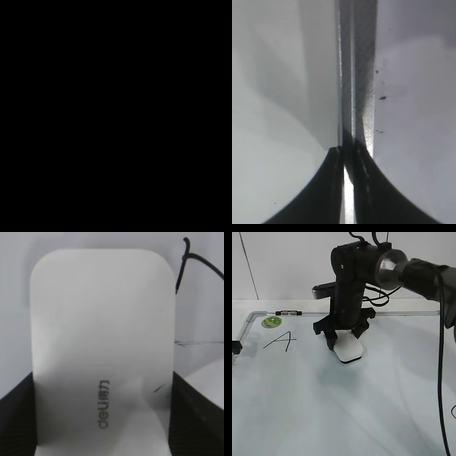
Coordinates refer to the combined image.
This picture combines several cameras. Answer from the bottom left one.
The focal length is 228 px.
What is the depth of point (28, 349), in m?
0.131
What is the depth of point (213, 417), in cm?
7.5
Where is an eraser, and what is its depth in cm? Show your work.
Pixel: (103, 315)
Edges: (32, 352), (173, 352)
Size in the image = 173 − 32 = 141 px
Real size ≈ 6.1 cm
Distance from the camera = focal length × real size ÷ size in the image = 228 × 6.1 ÷ 141 = 9.9 cm
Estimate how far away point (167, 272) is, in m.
0.095
